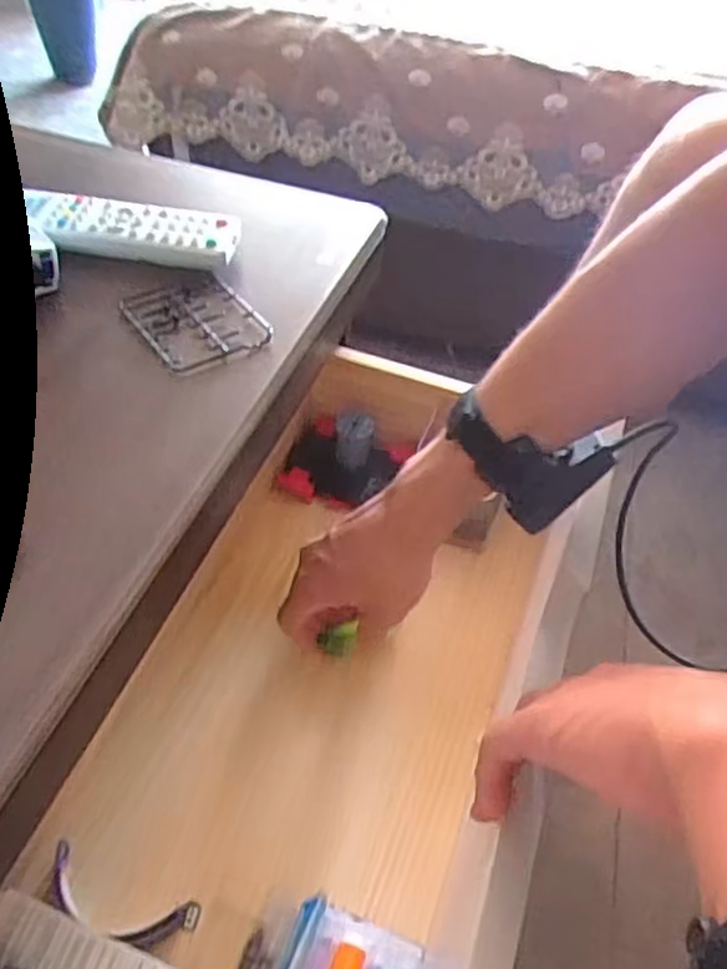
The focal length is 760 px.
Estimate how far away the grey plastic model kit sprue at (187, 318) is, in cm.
48.4
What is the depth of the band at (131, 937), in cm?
43.6
